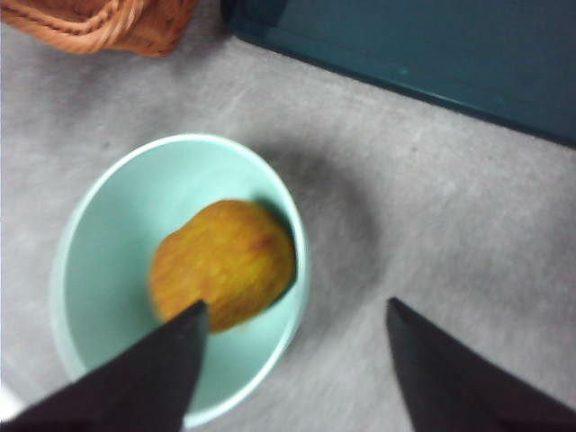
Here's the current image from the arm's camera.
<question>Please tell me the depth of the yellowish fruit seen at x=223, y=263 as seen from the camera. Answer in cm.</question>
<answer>17.6cm</answer>
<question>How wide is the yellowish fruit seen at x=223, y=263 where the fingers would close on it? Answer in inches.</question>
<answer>2.8in</answer>
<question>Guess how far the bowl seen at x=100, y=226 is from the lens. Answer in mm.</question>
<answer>195mm</answer>
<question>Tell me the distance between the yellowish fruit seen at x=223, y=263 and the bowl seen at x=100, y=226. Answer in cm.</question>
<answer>6.6cm</answer>
